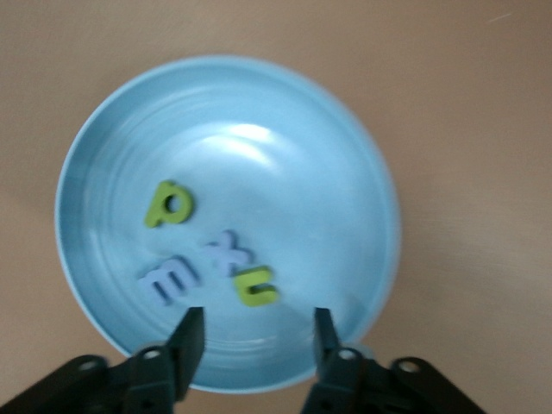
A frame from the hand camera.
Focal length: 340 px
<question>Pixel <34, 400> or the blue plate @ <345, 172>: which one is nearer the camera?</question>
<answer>pixel <34, 400></answer>
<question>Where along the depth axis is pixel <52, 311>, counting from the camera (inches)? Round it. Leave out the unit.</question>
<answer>9</answer>
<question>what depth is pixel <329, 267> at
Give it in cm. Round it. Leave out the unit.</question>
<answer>21</answer>
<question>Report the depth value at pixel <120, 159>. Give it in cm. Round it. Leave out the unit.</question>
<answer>20</answer>
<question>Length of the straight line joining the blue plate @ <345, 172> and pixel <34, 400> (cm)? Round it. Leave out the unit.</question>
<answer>16</answer>
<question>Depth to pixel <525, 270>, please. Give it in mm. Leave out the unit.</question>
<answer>208</answer>
